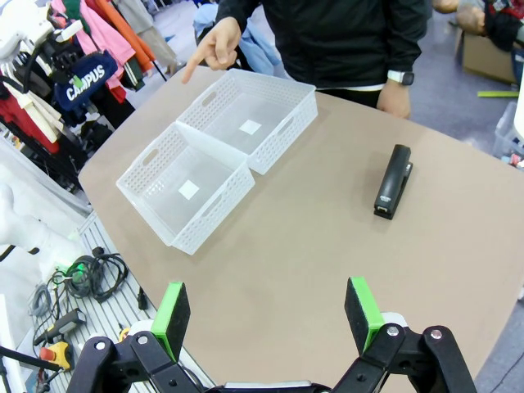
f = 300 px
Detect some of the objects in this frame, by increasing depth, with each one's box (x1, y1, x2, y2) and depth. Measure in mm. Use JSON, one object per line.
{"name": "black stapler", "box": [374, 144, 413, 219], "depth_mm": 436}
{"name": "black wristwatch", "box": [387, 70, 414, 86], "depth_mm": 586}
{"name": "white plastic basket", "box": [116, 124, 255, 255], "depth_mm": 672}
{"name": "white plastic basket", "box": [177, 70, 318, 174], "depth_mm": 703}
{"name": "cardboard box", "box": [463, 34, 517, 84], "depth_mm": 1467}
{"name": "pink garment", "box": [52, 0, 135, 89], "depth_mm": 1508}
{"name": "orange garment", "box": [96, 0, 156, 72], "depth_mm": 1779}

